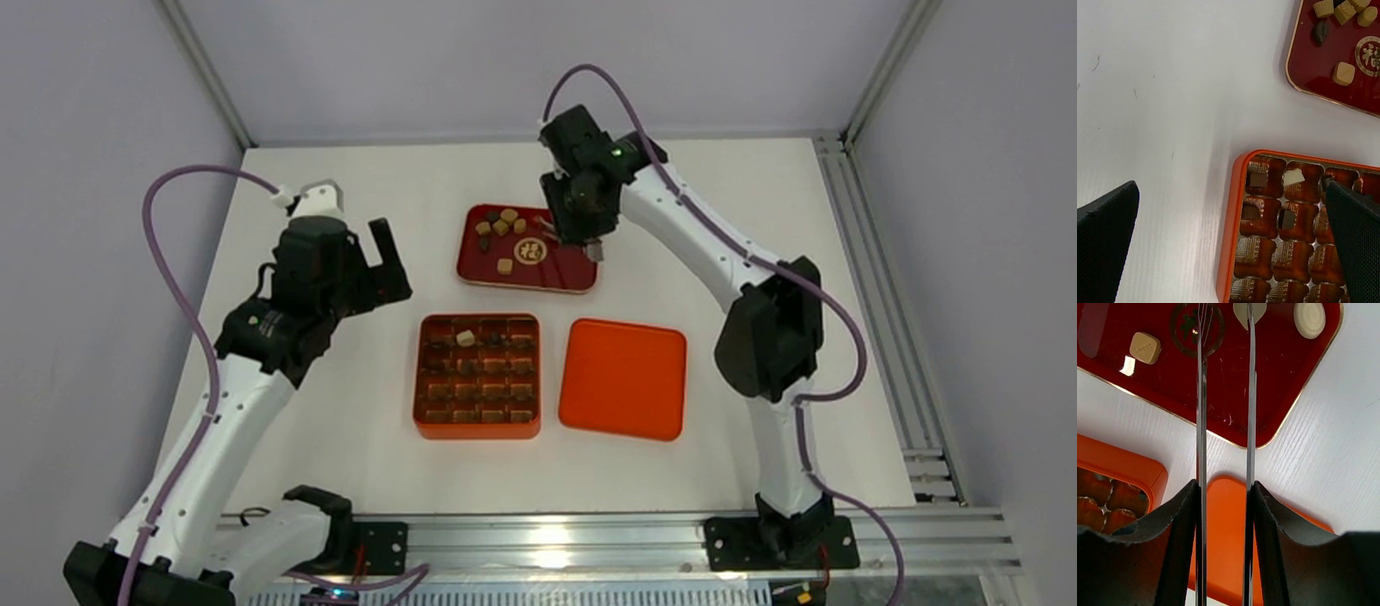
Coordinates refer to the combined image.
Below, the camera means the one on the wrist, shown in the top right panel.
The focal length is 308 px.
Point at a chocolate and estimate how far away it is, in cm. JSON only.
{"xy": [1345, 13], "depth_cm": 39.2}
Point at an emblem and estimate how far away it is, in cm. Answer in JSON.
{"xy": [1372, 56], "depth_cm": 40.8}
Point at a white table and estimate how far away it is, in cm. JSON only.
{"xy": [1144, 81], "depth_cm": 34.7}
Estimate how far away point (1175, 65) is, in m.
0.355
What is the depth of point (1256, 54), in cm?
37.5
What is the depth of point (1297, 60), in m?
0.385
